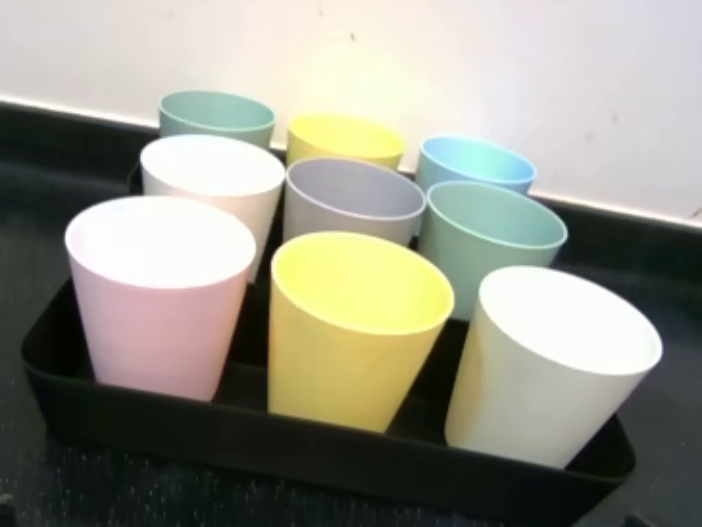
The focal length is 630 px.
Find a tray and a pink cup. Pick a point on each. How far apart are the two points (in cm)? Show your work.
Tray: pixel (316, 452), depth ≈ 26.4 cm
Pink cup: pixel (158, 289), depth ≈ 23.1 cm
Gap in the image plane ≈ 8.9 cm
Depth gap = 26.4 - 23.1 = 3.3 cm
Total distance = sqrt(gap in the image plane^2 + depth gap^2) = sqrt(8.9^2 + 3.3^2) = 9.5 cm
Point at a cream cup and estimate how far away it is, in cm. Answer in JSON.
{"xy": [549, 362], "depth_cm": 23.1}
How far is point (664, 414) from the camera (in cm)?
35.6
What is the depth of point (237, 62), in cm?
44.3
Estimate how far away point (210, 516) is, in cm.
25.6
